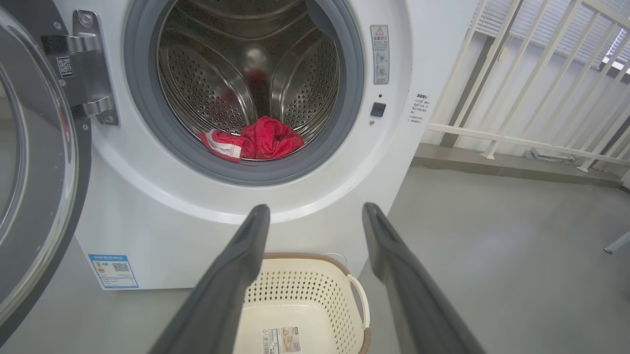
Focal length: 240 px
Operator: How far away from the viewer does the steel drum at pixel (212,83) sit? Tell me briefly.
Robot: Approximately 58.7 cm.
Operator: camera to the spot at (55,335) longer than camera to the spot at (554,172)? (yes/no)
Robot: no
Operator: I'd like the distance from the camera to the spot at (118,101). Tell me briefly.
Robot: 32.8 cm, roughly.
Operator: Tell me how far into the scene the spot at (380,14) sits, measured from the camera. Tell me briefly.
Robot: 32.6 cm or so.
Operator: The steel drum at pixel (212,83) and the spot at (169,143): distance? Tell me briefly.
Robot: They're about 27.6 cm apart.
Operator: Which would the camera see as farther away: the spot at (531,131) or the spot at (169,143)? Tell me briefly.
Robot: The spot at (531,131), I'd say.
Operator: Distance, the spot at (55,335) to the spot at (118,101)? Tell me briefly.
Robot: Roughly 48.8 cm in a straight line.
